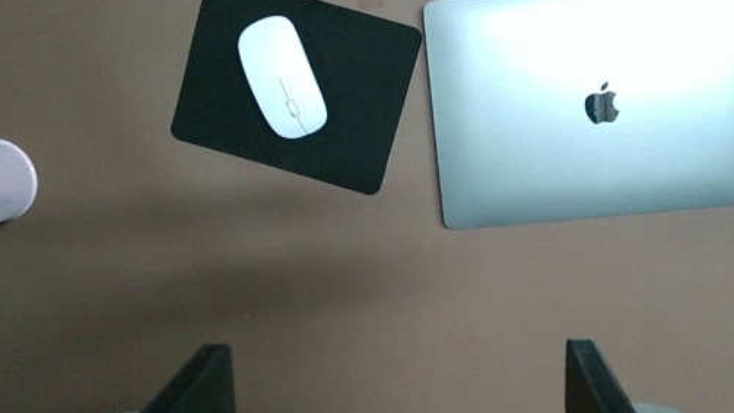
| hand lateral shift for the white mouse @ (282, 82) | left 13 cm |
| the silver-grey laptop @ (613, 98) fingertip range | 40 cm |
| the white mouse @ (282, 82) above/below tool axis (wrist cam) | up 8 cm |
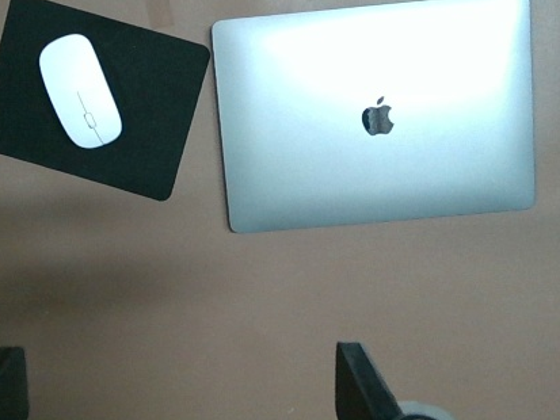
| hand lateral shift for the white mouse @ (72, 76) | left 13 cm |
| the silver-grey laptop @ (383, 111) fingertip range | 40 cm |
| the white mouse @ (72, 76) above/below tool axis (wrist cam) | up 11 cm |
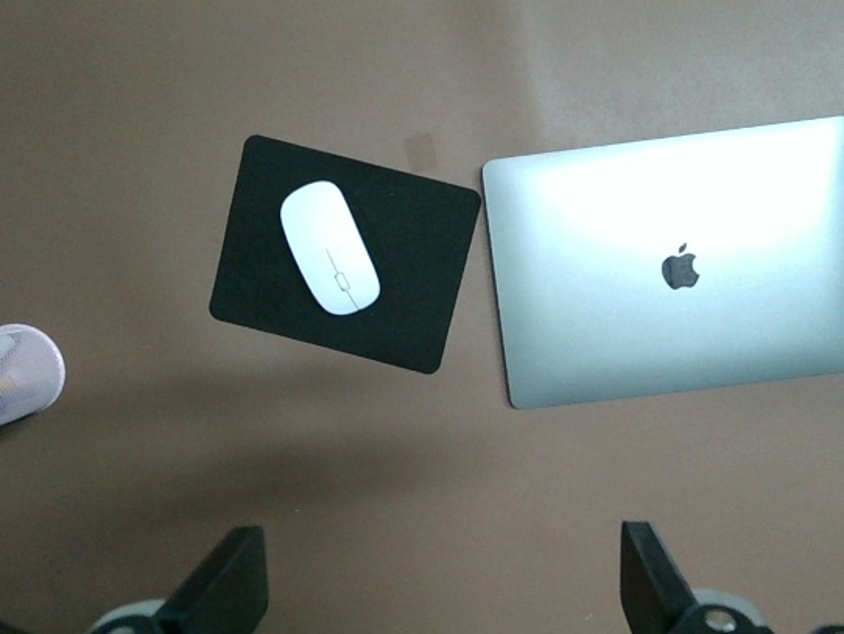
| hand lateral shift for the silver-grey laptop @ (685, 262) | right 18 cm |
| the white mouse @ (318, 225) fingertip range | 37 cm |
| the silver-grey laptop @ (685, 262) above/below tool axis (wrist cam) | up 7 cm |
